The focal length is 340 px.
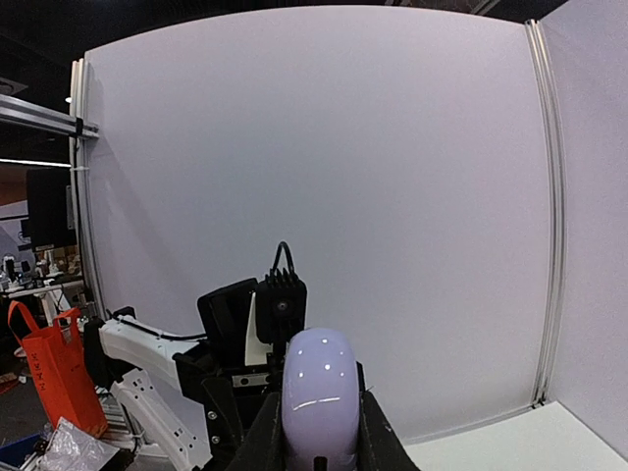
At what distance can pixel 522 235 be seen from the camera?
639 mm

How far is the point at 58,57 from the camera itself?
2328mm

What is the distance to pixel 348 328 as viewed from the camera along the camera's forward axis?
643 mm

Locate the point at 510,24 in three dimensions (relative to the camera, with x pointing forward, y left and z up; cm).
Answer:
(58.1, -45.6, 49.1)

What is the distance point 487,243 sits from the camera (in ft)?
2.09

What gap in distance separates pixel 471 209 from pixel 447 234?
0.238ft

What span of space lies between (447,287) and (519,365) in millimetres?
321

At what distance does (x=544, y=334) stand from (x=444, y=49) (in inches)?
27.65

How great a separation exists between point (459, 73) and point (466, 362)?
0.63 m

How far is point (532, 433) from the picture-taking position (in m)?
0.54

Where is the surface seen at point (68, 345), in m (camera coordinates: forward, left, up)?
(0.612, 0.585, -0.264)

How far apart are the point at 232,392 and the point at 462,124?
0.62 meters

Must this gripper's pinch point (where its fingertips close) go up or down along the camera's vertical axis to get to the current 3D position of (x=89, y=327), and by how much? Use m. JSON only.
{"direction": "down", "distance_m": 0.089}

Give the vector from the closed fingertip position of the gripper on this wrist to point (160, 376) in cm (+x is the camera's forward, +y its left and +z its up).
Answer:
(28.1, 20.1, -13.0)

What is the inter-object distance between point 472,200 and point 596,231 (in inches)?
11.27

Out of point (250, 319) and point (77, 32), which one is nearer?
point (250, 319)

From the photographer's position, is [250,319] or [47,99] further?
[47,99]

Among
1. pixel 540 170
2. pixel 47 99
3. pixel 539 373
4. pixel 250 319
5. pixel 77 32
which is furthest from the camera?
pixel 47 99

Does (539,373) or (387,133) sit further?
(539,373)

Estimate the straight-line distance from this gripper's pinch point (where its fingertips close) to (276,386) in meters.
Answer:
0.16

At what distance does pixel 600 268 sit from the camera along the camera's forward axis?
51.0 cm

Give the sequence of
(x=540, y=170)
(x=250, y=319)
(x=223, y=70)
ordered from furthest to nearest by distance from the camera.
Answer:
(x=540, y=170) > (x=223, y=70) > (x=250, y=319)

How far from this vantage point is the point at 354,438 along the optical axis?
7.1cm

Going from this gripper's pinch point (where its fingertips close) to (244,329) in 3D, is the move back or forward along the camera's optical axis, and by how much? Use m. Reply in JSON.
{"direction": "forward", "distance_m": 0.213}

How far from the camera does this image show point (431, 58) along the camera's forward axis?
587mm

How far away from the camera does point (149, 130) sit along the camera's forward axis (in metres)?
0.58

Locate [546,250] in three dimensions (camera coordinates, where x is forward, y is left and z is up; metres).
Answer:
(0.647, -0.533, -0.038)
